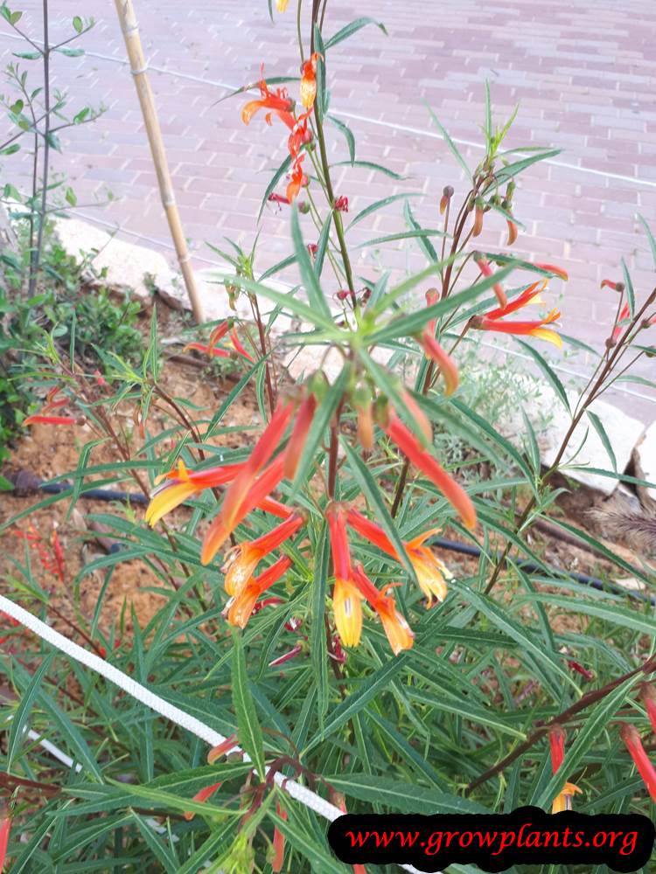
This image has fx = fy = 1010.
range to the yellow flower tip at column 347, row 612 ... 28 centimeters
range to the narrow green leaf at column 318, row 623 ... 30 centimeters
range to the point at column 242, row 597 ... 30 centimeters
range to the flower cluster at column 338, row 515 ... 29 centimeters
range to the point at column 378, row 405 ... 23 centimeters
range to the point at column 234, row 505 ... 25 centimeters
